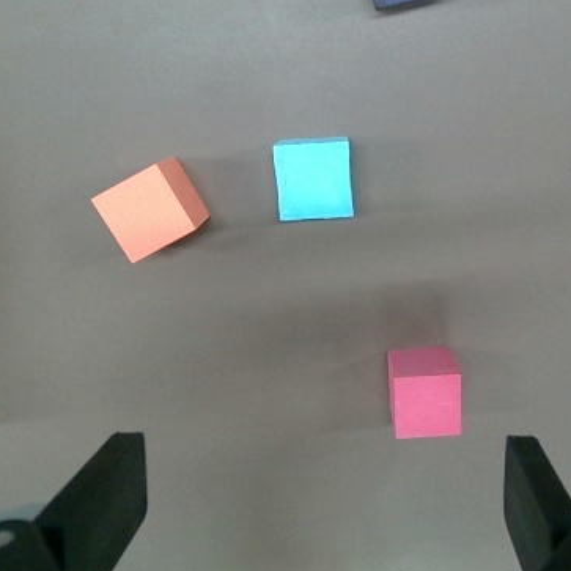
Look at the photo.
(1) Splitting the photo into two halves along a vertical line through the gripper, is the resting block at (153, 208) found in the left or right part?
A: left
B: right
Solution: A
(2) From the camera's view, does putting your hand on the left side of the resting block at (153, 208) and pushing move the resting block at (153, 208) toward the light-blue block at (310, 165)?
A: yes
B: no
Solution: A
